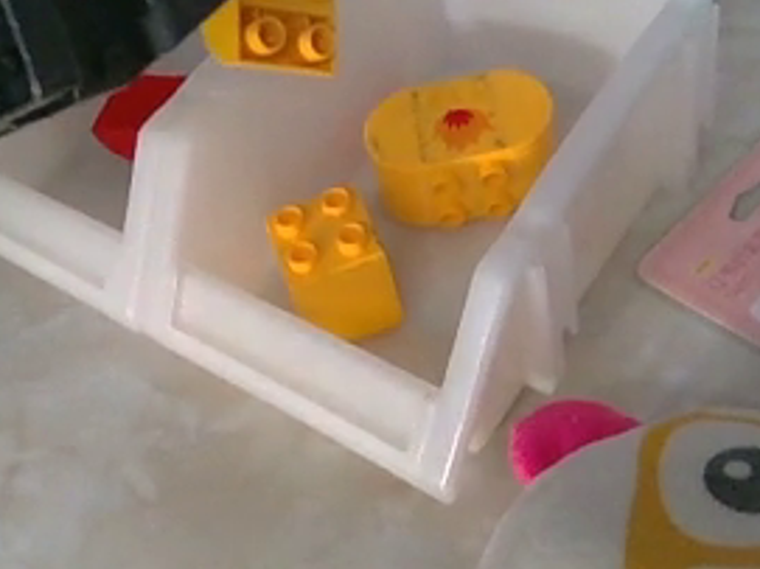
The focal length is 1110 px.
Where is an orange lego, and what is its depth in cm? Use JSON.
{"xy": [332, 256], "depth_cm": 34.2}
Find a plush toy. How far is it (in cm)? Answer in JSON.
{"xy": [668, 567], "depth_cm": 21.6}
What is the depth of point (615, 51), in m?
0.38
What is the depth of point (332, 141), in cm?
39.0
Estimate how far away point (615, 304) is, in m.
0.35
